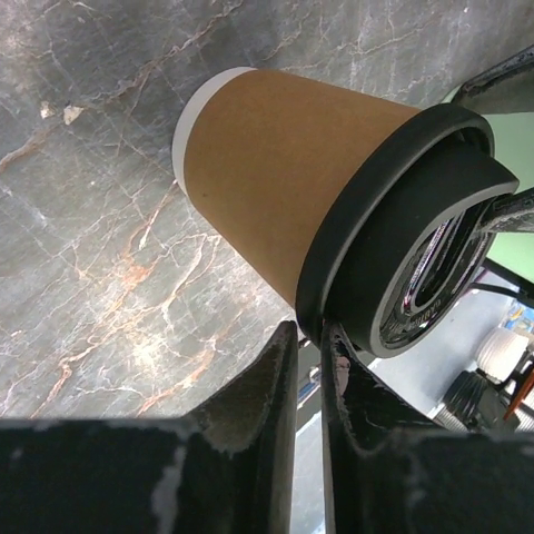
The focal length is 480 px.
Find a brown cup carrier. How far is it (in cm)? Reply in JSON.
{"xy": [344, 183], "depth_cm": 12.5}
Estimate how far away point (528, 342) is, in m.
0.921
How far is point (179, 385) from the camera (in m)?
0.266
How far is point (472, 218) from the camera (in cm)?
14.4
